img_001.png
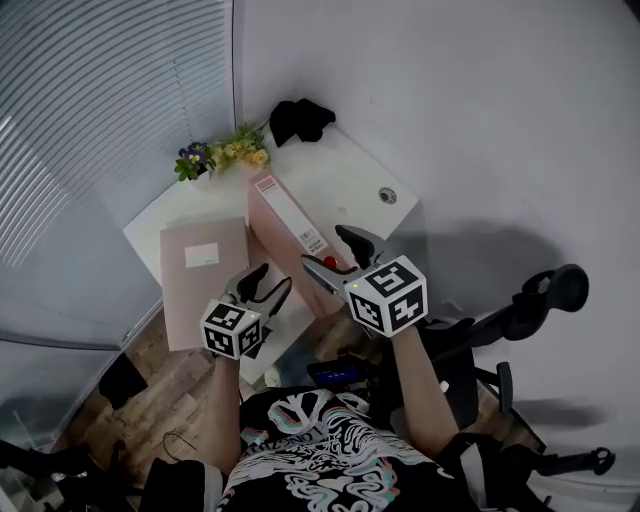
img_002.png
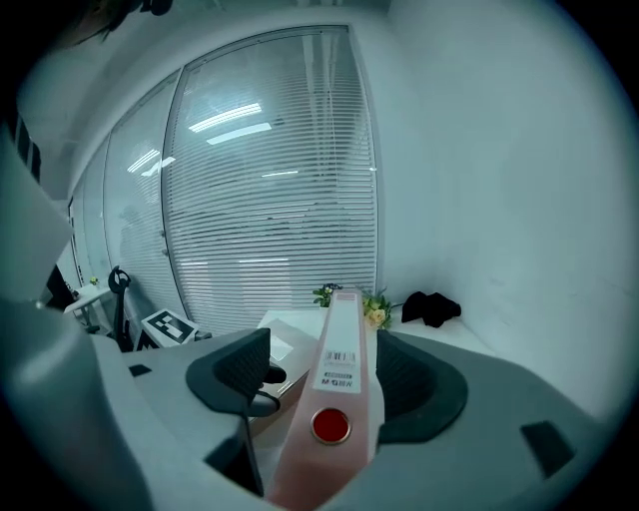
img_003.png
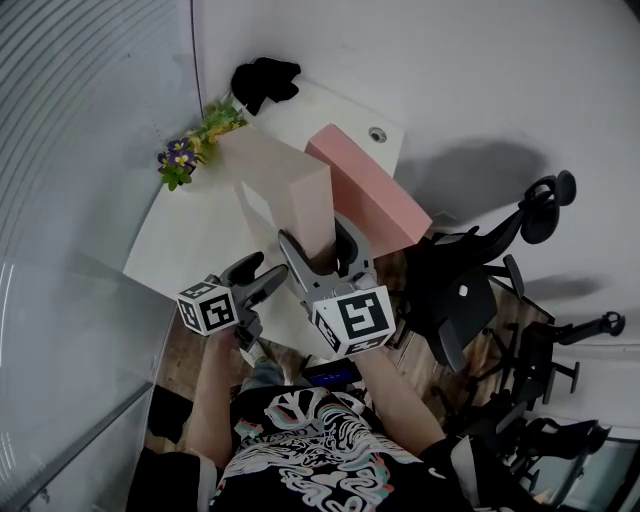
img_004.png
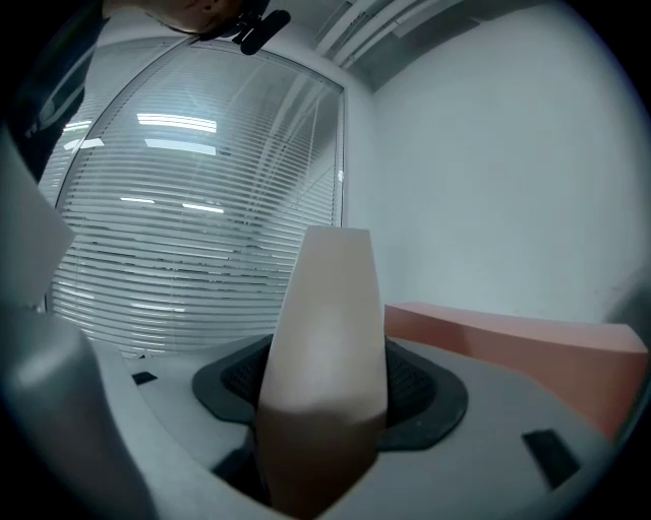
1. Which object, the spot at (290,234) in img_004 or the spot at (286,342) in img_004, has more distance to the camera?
The spot at (290,234) in img_004.
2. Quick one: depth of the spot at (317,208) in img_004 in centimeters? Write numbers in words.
Sixty-one centimetres.
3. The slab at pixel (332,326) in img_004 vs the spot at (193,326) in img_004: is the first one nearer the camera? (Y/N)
Y.
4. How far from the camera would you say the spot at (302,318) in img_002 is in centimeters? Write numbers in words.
Sixty centimetres.
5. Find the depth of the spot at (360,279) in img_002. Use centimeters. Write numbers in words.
Sixty-six centimetres.
